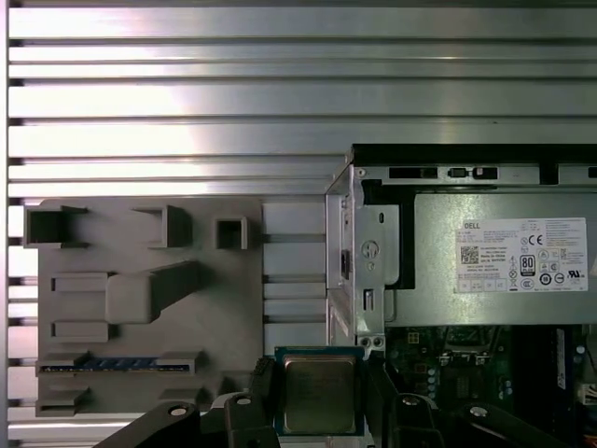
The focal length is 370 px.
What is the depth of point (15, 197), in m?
0.368
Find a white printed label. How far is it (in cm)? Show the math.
Pixel: (505, 256)
Opposite edges: (456, 257), (585, 254)
Size in the image = √((585 - 456)² + (257 - 254)²) = 129 px
Actual size ≈ 7.7 cm
Depth = focal length × actual size / size in the image = 370 × 7.7 / 129 = 22.1 cm
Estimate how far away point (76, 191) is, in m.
0.369
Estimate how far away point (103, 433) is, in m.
0.358
